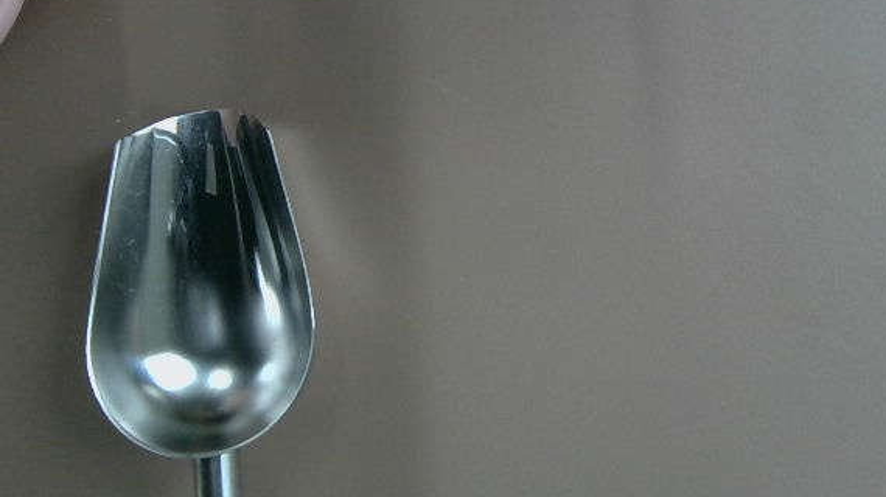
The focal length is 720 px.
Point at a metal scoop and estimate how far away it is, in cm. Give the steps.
Position in the image: (199, 298)
Edges: (185, 457), (228, 112)
Apparent size = sqrt((228 - 185)^2 + (457 - 112)^2) = 348 px
Real size ≈ 14.7 cm
Depth = focal length * real size / apparent size = 720 * 14.7 / 348 = 30.4 cm
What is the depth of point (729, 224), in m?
0.329
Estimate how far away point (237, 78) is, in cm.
33.1
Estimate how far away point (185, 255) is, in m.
0.305
